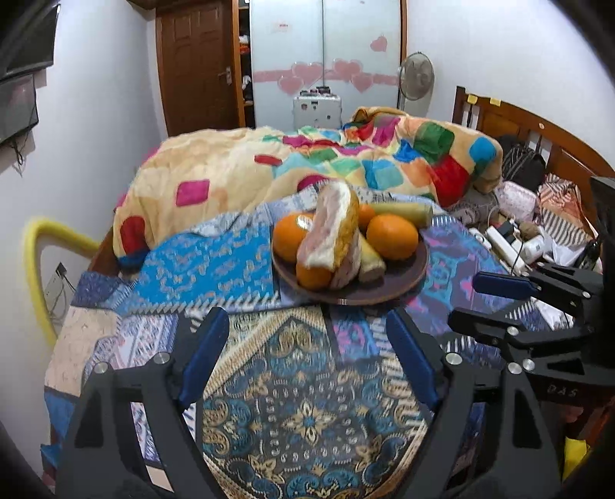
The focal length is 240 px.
- estimated 3D distance, the bunched quilt seen at x=230, y=169 to the point at x=310, y=359 (metres): 0.53
- proximity winner the point at x=278, y=388 vs the bunched quilt seen at x=230, y=169: point at x=278, y=388
- the point at x=426, y=129 camera distance (metres): 0.67
